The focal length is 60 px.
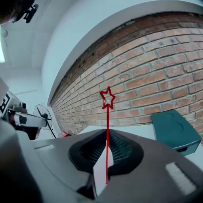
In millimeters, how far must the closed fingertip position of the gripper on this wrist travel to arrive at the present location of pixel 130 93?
301

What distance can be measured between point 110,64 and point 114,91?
0.614 ft

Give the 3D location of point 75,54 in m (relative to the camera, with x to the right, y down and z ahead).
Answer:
(-0.231, -0.395, 0.410)

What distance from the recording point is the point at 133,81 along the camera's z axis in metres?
0.308

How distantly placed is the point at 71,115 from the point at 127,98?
0.867 meters

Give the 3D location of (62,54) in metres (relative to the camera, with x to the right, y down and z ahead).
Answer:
(-0.388, -0.447, 0.448)

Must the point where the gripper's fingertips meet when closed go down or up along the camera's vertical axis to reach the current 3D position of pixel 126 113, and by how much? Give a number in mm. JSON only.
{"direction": "down", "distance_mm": 35}

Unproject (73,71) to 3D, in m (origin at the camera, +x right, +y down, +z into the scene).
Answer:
(-0.325, -0.338, 0.618)

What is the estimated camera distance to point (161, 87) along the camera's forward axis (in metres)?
0.223

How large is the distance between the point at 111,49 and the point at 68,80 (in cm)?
63.1

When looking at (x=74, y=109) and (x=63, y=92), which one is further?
(x=63, y=92)

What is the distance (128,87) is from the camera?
334mm

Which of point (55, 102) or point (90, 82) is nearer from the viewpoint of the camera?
point (90, 82)

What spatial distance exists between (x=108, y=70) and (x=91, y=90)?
0.228 meters

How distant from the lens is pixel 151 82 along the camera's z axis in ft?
0.820

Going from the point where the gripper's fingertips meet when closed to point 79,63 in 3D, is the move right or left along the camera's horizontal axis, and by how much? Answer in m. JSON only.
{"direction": "left", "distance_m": 0.234}

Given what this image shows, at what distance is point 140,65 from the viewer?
0.259 meters

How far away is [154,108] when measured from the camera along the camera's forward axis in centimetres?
26.9

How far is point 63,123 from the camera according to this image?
139.1 cm

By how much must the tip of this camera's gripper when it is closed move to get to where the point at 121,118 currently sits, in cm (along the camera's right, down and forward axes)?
(14.0, 7.6, 30.4)

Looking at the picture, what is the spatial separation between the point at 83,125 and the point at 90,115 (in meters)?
0.241

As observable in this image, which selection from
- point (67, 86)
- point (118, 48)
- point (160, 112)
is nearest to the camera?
point (160, 112)

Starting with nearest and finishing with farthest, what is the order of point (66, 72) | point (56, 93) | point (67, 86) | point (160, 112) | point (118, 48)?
point (160, 112)
point (118, 48)
point (66, 72)
point (67, 86)
point (56, 93)

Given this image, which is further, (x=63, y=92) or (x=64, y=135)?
(x=64, y=135)

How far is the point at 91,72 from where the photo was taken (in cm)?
47.2

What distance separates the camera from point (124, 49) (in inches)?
11.17

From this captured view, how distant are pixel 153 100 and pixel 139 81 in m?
0.136
